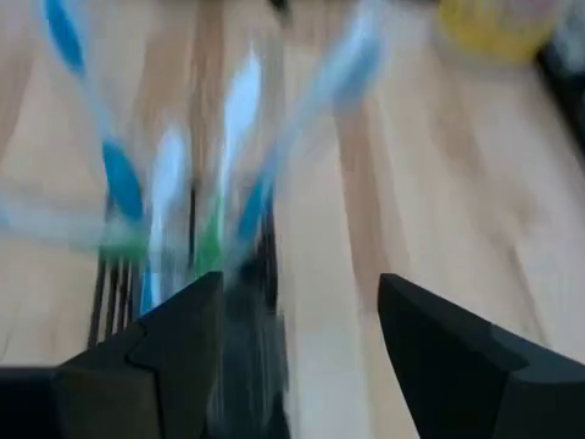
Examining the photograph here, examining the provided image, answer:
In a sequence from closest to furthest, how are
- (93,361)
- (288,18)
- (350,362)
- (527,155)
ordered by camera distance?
(93,361) < (350,362) < (527,155) < (288,18)

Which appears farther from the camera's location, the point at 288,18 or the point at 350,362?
the point at 288,18

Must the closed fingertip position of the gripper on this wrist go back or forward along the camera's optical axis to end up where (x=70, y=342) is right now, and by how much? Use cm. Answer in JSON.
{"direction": "forward", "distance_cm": 12.0}

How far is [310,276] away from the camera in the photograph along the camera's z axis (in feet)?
0.916

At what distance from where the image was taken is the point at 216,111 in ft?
1.113

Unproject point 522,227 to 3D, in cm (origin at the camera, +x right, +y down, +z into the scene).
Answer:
(18.4, 0.6, 33.1)

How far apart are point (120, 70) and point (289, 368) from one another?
0.292m

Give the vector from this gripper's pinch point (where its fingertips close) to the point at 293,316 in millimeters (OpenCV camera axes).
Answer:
(-2, 45, 153)

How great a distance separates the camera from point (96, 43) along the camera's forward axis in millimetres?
357

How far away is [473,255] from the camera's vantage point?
31.0 centimetres

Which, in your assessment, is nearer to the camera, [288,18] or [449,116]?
[449,116]

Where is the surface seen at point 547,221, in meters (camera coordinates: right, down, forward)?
(0.209, 0.002, 0.339)

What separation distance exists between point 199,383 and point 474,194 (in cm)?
31.5

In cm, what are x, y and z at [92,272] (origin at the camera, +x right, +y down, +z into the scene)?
(-13.3, 3.5, 25.2)

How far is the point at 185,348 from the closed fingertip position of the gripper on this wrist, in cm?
4.4

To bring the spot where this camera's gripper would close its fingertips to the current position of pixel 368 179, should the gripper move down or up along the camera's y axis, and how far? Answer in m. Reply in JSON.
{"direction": "up", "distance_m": 0.051}

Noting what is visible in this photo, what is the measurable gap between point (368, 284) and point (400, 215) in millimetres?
67

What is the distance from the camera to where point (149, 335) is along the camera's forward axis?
68 mm

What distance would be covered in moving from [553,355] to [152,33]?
1.347 feet

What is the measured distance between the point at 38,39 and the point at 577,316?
50.1cm

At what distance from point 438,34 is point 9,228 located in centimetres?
44.1

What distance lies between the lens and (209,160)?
12.32 inches

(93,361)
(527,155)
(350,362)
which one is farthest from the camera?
(527,155)

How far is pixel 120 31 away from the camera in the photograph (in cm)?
36.9

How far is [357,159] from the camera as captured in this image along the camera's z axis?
13.34 inches

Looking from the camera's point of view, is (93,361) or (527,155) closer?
(93,361)

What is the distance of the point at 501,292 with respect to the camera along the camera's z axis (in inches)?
11.76
